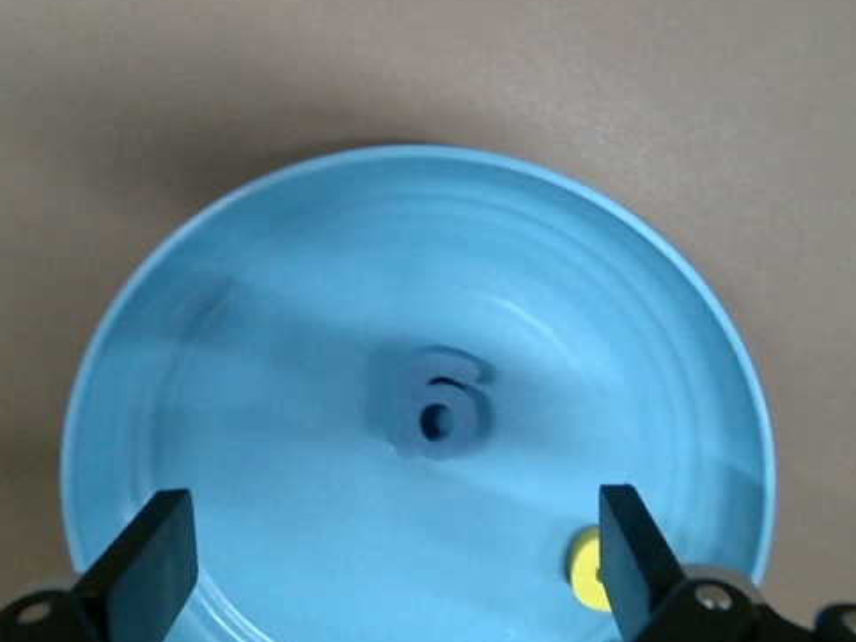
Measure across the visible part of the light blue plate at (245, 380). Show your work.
Physical size ≈ 18.6 cm
Edge pixels: (71, 407), (764, 407)
Apparent size = 764 - 71 = 693 px
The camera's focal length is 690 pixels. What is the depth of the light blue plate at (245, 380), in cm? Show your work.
Depth = focal length × physical size / apparent size = 690 × 18.6 / 693 = 18.5 cm
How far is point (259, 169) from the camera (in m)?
0.200
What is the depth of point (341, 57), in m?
0.195
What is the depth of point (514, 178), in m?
0.179
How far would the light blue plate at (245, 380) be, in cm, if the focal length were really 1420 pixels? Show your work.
Depth = focal length × physical size / apparent size = 1420 × 18.6 / 693 = 38.1 cm
